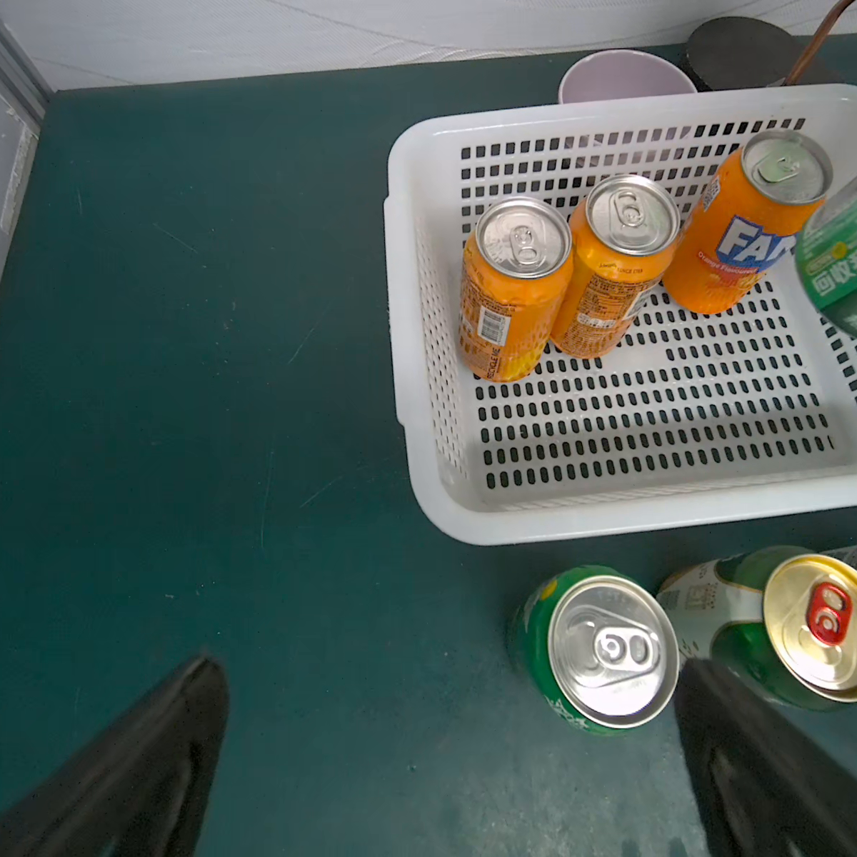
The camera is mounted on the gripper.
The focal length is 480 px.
What's the depth to the white perforated basket @ 738,415?
Answer: around 35.3 centimeters
Teleop here, how wide is the green can @ 595,650 so I can set the jaws?
Answer: around 6.1 centimeters
